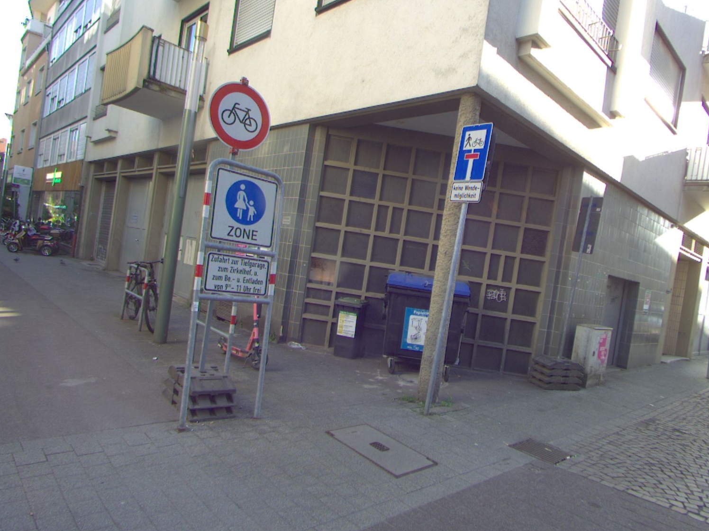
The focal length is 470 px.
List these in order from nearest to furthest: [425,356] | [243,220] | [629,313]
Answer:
[243,220] < [425,356] < [629,313]

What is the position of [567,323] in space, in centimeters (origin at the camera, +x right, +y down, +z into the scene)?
(343, 89, 727)

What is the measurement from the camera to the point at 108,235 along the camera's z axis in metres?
16.3

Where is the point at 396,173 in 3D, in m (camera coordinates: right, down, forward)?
(0.72, -1.48, 7.84)

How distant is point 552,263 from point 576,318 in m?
1.14

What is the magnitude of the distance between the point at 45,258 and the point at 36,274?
584 centimetres

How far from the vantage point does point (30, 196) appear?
32876 mm

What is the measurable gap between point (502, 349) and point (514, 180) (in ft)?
9.06

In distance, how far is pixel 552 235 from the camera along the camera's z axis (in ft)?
25.1

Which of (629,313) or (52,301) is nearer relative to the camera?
(52,301)

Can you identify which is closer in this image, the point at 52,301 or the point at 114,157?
the point at 52,301

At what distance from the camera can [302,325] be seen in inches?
316

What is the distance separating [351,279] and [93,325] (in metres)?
4.11

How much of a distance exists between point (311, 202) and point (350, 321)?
204cm

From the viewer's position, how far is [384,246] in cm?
797

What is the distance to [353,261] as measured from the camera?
26.0ft

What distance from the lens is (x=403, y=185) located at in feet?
25.9

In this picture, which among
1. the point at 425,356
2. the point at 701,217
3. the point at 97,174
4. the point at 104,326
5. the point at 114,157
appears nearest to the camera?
the point at 425,356

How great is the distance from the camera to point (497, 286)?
7.74 metres

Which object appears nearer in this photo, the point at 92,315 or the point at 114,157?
the point at 92,315

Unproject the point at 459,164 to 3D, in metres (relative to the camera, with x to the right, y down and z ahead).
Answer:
(1.20, -1.10, 5.25)

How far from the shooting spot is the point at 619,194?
8669 mm

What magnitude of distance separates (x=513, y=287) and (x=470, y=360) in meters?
1.41
